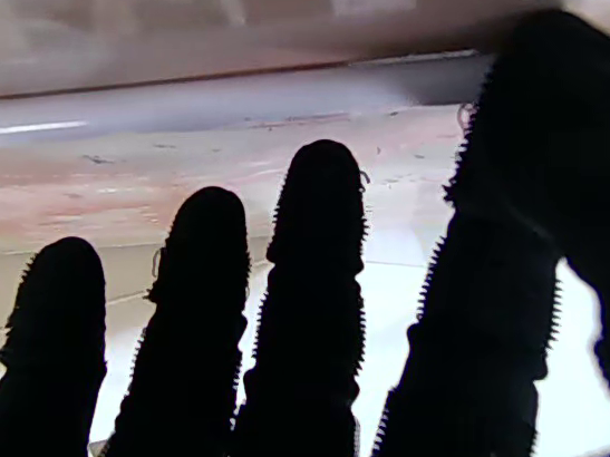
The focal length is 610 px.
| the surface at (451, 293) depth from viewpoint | 122 mm. |
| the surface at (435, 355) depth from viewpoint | 115 mm. |
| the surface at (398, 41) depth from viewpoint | 93 mm. |
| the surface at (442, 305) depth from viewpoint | 121 mm. |
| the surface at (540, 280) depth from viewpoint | 122 mm. |
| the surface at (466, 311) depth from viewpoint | 118 mm. |
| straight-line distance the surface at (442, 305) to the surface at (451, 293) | 3 mm. |
